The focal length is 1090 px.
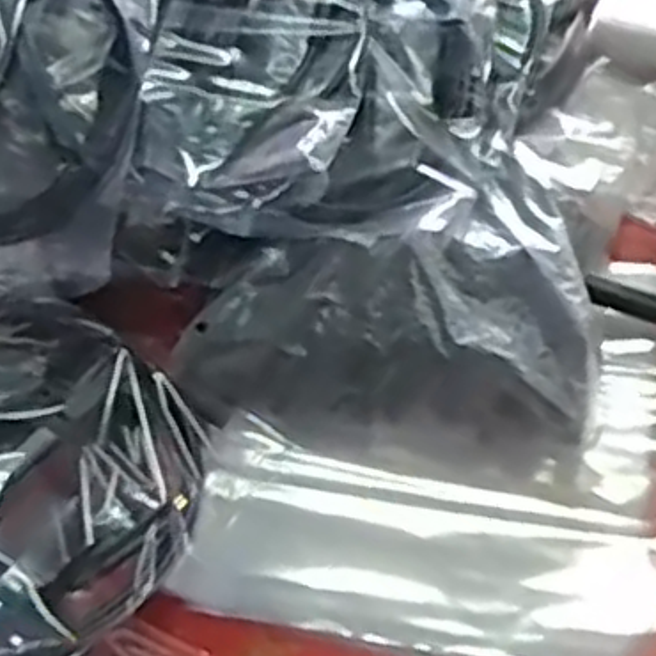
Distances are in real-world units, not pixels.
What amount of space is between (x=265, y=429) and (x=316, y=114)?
0.712 ft

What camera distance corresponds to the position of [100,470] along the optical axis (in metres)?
0.676

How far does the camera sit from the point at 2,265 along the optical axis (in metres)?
0.736

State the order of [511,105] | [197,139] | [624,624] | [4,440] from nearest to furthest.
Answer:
[624,624] < [4,440] < [197,139] < [511,105]

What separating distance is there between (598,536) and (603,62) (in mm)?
455

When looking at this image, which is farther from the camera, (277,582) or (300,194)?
(300,194)

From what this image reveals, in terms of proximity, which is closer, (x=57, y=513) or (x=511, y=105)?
(x=57, y=513)

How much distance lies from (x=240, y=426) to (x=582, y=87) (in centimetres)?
41.1

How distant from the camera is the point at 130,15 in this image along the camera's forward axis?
77.4 centimetres

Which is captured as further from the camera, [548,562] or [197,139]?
[197,139]

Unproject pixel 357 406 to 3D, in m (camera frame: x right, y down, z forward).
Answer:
(0.019, 0.049, 0.679)

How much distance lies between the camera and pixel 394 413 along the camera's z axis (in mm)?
679

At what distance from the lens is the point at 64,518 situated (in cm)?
62.7

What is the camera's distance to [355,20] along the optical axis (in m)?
0.813

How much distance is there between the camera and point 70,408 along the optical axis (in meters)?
0.677

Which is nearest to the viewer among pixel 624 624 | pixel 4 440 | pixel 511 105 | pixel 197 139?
pixel 624 624

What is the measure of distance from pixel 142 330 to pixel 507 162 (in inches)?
11.16

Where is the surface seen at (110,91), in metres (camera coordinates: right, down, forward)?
(-0.146, -0.160, 0.747)

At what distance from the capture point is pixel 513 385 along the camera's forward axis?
2.164 ft

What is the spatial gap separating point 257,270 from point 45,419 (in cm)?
16.8

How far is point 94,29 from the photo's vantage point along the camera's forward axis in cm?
83.3

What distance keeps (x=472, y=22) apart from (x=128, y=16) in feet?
0.834

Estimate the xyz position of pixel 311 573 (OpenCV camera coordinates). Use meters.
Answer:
(-0.009, 0.143, 0.640)
